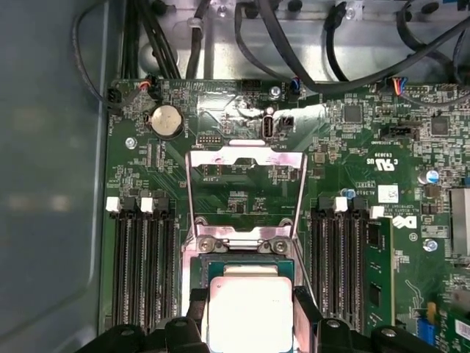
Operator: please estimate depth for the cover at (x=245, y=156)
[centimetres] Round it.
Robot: Its depth is about 15 cm.
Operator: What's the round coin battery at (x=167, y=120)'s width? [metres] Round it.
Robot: Around 0.02 m across.
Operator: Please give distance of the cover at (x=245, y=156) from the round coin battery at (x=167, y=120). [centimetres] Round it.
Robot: I get 7 cm.
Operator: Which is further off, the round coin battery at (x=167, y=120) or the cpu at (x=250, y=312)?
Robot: The round coin battery is farther.
